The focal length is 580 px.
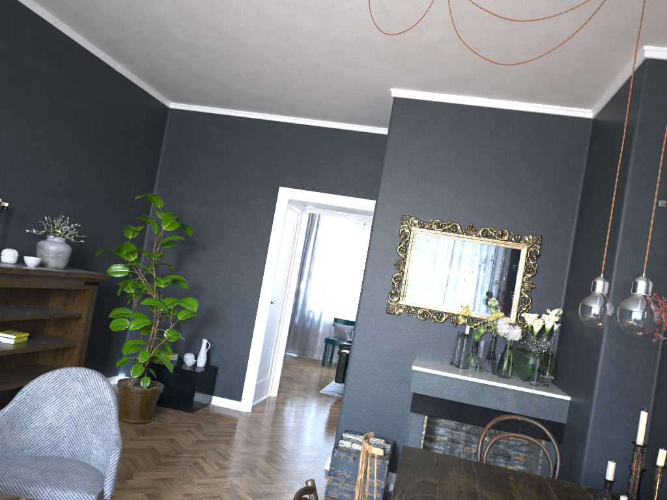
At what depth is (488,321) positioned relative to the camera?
14.1 ft

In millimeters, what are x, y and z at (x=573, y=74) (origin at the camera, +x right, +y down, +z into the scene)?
(1538, -1184, 3702)

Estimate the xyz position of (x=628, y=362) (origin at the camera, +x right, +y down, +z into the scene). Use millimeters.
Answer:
(1590, 560, 3116)

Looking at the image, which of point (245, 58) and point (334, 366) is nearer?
point (245, 58)

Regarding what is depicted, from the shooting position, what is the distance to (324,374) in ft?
29.0

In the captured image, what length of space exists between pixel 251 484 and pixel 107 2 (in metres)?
3.35

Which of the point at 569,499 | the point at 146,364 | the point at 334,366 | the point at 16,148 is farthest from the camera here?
the point at 334,366

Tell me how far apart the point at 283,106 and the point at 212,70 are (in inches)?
34.8

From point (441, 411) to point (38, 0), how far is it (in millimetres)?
3924

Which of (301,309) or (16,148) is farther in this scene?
(301,309)

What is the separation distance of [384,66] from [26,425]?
314cm

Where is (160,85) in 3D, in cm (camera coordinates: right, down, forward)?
(-166, -167, 556)

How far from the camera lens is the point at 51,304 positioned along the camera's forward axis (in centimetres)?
469

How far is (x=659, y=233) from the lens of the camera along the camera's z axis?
10.3 ft

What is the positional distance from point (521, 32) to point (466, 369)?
88.5 inches

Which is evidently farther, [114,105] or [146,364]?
[114,105]

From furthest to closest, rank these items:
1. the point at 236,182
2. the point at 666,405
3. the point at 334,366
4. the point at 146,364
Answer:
the point at 334,366 → the point at 236,182 → the point at 146,364 → the point at 666,405

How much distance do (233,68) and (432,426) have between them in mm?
3223

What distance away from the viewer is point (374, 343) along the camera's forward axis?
4.46 m

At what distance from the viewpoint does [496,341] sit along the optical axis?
14.1 ft

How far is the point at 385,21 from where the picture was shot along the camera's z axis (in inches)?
135

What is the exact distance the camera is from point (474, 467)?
8.44ft

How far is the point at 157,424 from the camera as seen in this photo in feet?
15.8
